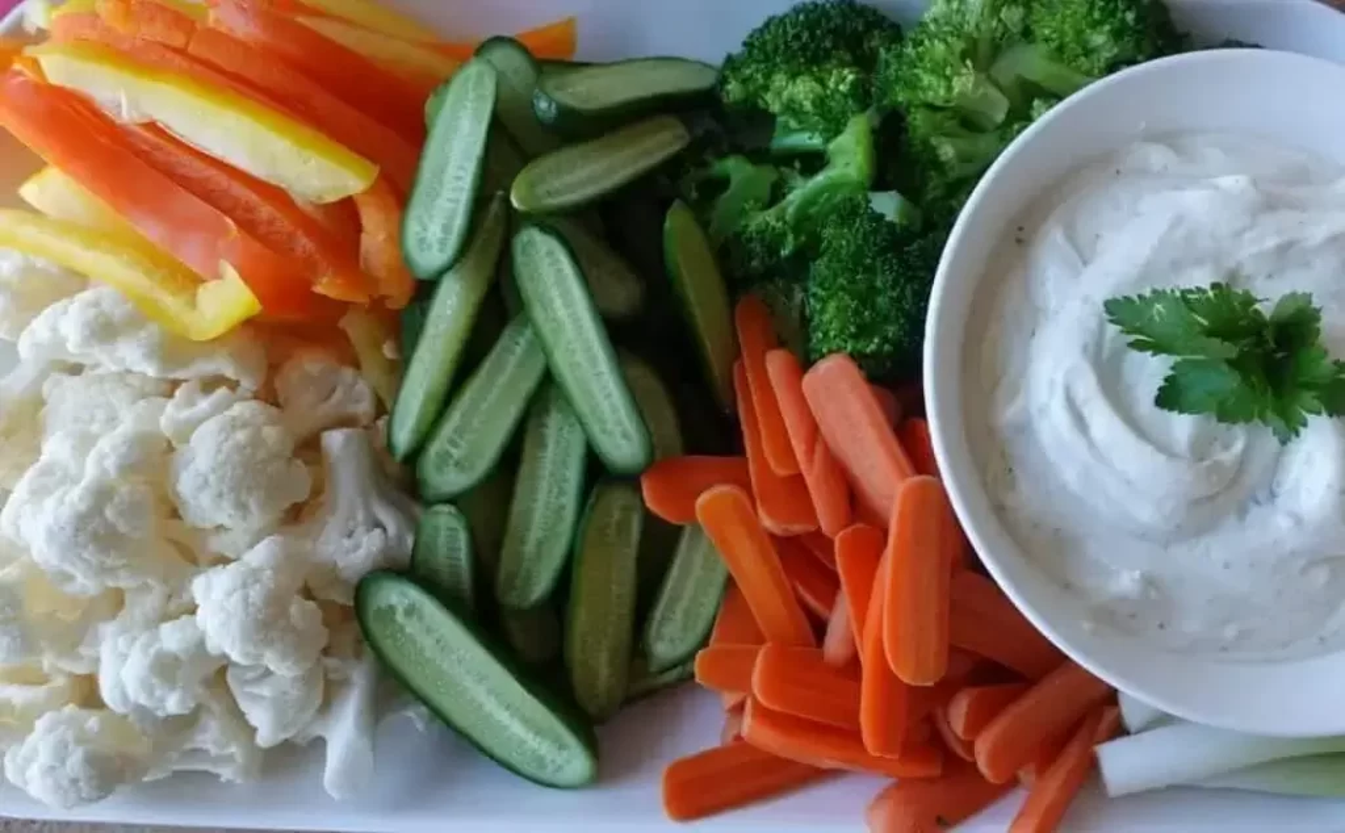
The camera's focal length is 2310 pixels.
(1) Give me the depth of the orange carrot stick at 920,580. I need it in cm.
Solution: 57.9 cm.
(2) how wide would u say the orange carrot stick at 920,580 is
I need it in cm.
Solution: 1.6 cm.
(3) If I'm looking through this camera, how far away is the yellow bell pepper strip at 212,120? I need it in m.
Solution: 0.601 m.
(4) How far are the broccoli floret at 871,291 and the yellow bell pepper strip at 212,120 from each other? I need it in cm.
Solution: 17.7 cm.
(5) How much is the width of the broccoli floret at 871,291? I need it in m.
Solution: 0.032 m.
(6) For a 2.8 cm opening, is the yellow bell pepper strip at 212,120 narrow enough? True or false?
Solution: True.
